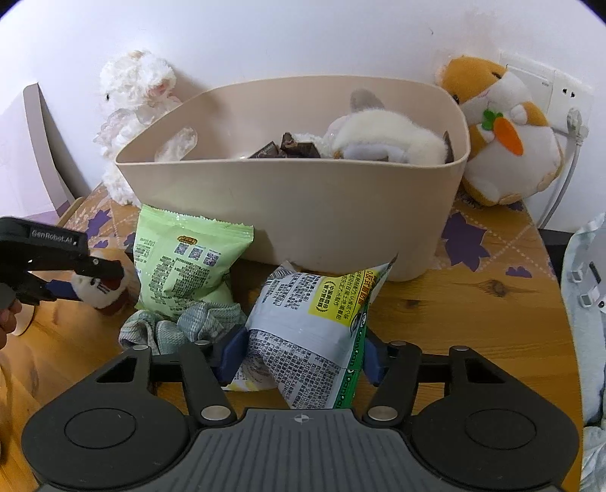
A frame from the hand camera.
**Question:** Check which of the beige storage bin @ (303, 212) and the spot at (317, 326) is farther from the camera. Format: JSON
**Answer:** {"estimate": "beige storage bin @ (303, 212)"}

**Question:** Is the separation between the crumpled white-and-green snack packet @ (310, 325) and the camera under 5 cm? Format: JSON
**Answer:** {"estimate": false}

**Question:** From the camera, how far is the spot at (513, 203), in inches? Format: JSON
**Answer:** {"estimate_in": 11}

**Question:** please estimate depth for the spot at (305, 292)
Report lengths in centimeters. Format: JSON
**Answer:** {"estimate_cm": 13}

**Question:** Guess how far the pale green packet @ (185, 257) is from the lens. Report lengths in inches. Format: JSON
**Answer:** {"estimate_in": 8}

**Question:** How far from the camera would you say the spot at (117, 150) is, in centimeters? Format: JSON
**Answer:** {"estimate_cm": 27}

